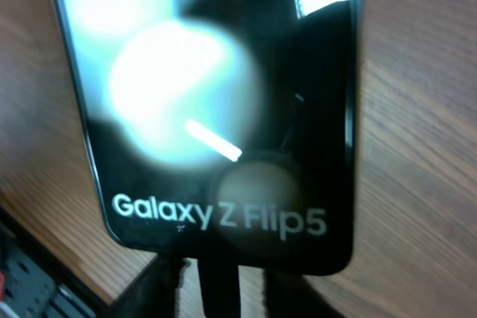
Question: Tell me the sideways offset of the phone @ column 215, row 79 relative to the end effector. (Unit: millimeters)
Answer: left 2 millimetres

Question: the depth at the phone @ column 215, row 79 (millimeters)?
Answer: 58 millimetres

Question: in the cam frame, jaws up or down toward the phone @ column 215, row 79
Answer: up

